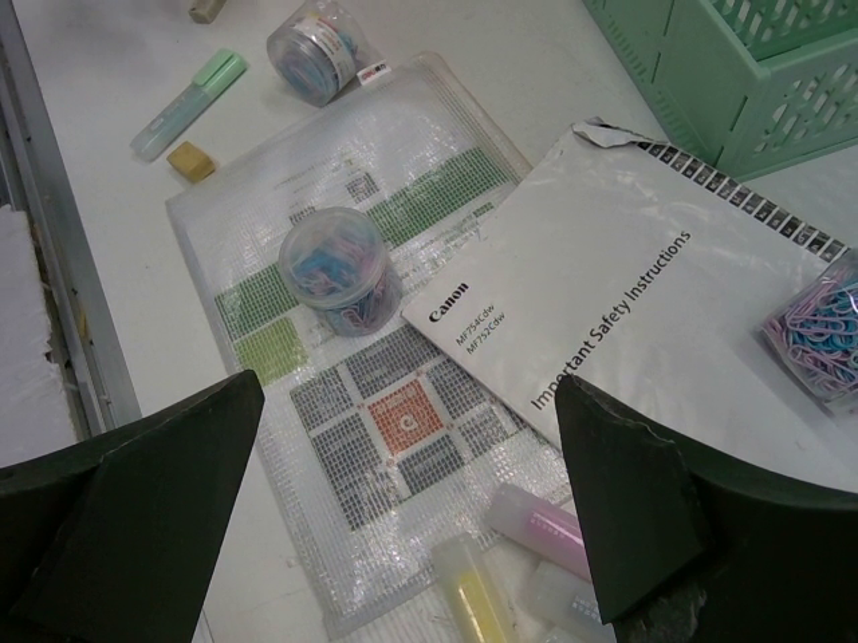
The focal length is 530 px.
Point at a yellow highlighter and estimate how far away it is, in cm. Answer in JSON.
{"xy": [480, 612], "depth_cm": 24.5}
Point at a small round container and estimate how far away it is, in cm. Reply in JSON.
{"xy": [338, 271], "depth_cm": 28.9}
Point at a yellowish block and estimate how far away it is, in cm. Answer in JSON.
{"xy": [189, 160], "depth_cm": 39.9}
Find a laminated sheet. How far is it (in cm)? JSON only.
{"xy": [389, 449], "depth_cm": 29.3}
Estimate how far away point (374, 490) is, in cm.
28.6
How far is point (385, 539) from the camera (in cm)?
27.5
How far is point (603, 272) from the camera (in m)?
0.297
